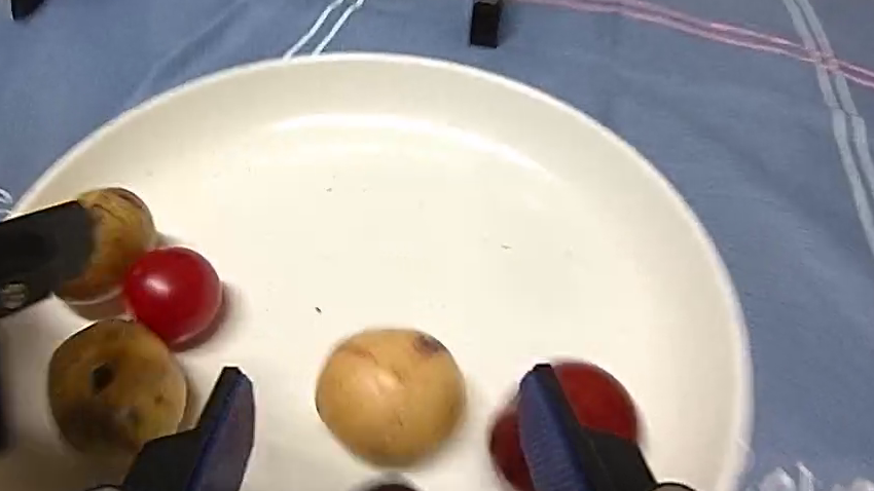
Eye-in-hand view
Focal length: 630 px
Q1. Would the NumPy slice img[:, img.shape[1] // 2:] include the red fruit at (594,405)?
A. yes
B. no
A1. A

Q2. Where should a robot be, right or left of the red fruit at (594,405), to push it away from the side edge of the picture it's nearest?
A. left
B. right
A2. B

